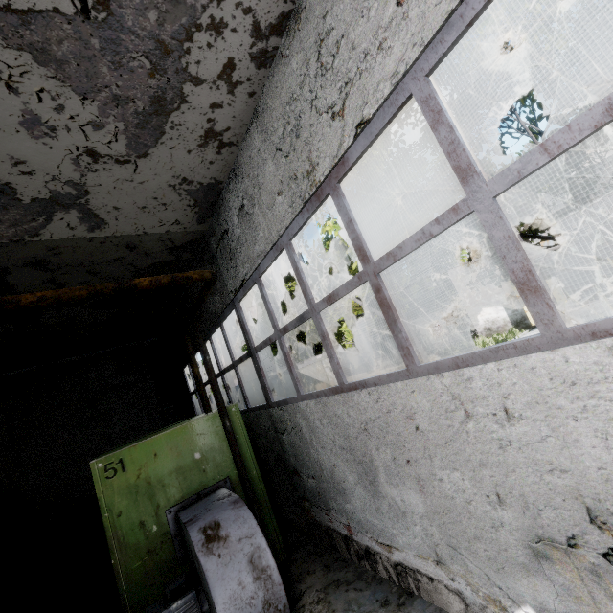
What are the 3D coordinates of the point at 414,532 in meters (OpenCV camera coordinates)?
(1.28, 2.69, 3.65)

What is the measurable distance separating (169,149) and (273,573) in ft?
18.6

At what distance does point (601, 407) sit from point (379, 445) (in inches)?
92.8

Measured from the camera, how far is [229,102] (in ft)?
14.1

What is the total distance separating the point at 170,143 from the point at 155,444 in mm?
4398

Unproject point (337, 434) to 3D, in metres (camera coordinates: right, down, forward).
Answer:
(0.46, 1.90, 4.54)

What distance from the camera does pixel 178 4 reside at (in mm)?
3078

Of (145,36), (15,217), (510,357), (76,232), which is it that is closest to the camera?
(510,357)

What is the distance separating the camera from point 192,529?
345cm

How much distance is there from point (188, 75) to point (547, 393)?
4958mm

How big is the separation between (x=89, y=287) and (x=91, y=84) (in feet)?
8.00

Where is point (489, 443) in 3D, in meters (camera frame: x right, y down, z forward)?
(1.60, 1.20, 2.67)

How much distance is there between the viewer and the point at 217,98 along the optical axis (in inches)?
165

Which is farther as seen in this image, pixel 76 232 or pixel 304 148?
pixel 76 232

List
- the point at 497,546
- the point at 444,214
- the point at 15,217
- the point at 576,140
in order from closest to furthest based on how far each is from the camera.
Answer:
the point at 576,140, the point at 444,214, the point at 497,546, the point at 15,217

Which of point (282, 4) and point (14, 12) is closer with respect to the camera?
point (14, 12)

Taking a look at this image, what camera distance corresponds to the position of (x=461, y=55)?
6.00 metres

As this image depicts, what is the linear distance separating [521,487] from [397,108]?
11.2 feet

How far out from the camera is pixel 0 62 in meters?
2.99

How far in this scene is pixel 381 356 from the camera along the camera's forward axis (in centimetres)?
2150

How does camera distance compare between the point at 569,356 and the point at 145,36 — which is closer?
the point at 569,356

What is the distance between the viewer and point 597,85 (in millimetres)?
4754

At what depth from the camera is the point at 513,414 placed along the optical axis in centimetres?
246
